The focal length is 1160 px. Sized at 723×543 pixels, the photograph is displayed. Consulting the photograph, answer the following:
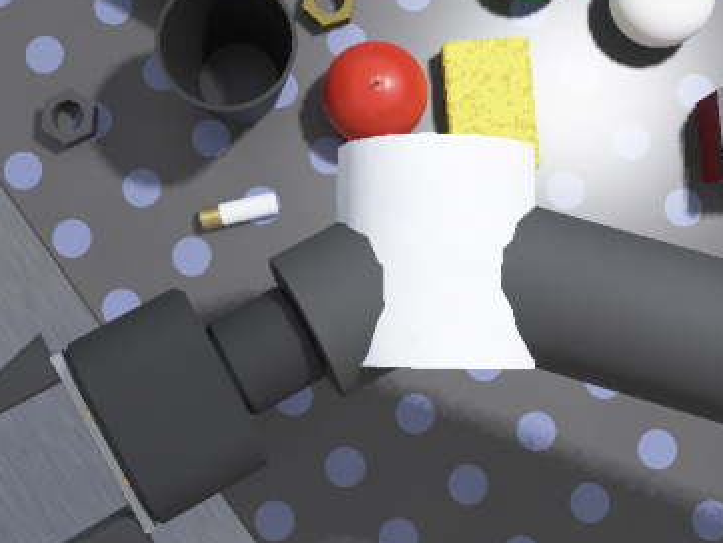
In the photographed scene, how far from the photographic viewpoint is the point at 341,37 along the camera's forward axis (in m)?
0.767

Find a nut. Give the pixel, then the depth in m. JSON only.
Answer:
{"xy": [63, 103], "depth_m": 0.745}

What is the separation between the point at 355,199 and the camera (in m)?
0.525

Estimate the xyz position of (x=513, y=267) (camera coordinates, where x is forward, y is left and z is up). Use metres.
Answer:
(0.510, -0.067, 0.002)

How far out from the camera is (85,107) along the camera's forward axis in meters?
0.741

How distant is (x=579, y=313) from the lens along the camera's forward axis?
50.6 cm

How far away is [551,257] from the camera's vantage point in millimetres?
510

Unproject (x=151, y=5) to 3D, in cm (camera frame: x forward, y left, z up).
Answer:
(76.4, 14.0, 17.8)

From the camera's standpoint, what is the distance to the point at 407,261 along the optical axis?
50.5cm

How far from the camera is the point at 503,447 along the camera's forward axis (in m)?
0.755

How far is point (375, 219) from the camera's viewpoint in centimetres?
51.4

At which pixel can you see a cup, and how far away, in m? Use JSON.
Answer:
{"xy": [227, 45], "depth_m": 0.760}
